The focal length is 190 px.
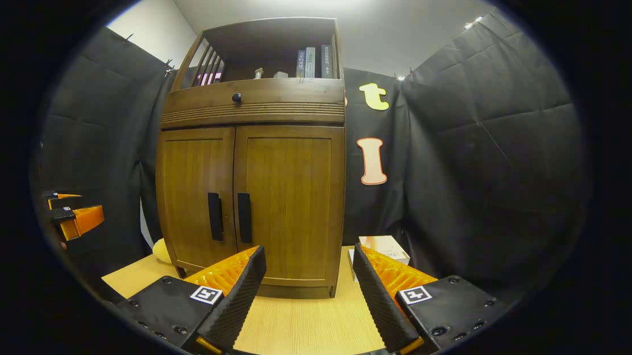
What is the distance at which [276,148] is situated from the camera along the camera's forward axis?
1.429ft

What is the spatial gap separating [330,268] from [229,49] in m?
1.135

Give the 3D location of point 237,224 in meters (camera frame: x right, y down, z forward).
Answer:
(-0.202, 0.139, 0.432)

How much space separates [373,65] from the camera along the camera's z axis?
127.3 centimetres

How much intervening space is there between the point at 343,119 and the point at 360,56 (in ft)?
4.440

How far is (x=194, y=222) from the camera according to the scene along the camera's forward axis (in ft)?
1.385

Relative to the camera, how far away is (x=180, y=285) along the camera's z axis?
62 mm

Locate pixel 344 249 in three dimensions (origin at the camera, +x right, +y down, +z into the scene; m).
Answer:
(0.156, 0.444, 0.916)

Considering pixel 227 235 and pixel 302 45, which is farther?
pixel 302 45

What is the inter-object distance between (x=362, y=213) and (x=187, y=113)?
1.093 metres

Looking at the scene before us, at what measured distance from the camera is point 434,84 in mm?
783

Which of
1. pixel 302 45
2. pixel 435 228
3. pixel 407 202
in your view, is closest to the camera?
pixel 302 45

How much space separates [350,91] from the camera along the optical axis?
1.183m

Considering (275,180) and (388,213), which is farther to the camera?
(388,213)

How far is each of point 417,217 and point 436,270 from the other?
0.387 meters

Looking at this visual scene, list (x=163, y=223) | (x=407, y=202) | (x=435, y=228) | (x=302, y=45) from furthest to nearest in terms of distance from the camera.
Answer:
(x=407, y=202), (x=435, y=228), (x=302, y=45), (x=163, y=223)

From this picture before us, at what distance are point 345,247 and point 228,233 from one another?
0.705 meters

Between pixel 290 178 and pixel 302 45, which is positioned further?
pixel 302 45

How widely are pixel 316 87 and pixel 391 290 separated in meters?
0.511

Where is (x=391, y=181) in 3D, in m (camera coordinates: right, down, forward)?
(0.495, 0.035, 1.134)

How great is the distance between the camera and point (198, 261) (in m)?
0.429

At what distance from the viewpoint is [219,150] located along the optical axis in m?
0.424

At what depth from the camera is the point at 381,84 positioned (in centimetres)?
121.8
